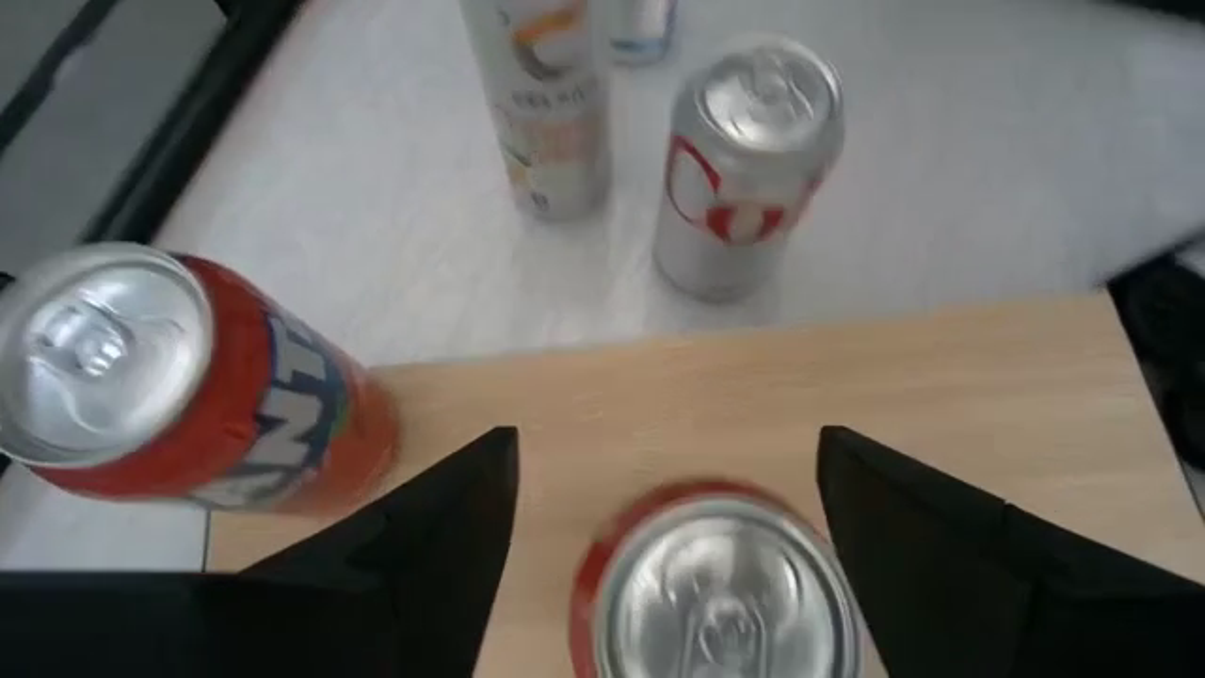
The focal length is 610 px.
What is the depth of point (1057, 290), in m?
0.33
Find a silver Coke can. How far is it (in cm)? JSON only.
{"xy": [759, 115], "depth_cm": 21.7}
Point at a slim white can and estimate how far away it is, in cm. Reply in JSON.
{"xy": [530, 34], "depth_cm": 21.5}
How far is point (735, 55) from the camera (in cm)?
22.4
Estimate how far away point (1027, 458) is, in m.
0.25
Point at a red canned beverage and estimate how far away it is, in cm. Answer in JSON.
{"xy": [181, 396], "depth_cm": 14.0}
